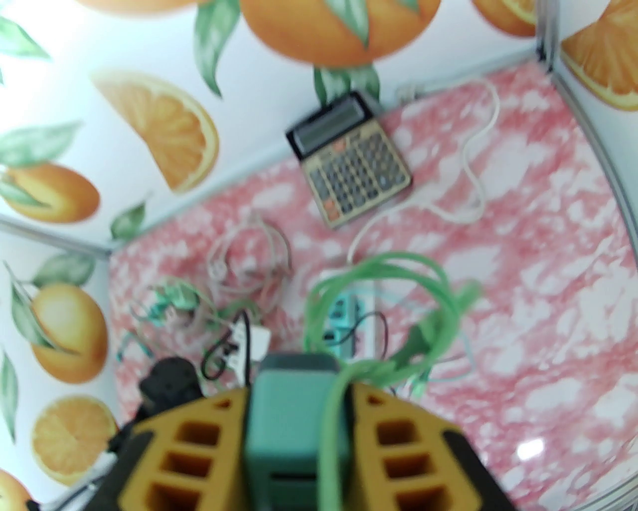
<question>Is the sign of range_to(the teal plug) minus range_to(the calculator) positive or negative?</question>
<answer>Negative.</answer>
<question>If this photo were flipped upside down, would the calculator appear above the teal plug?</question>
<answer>No.</answer>
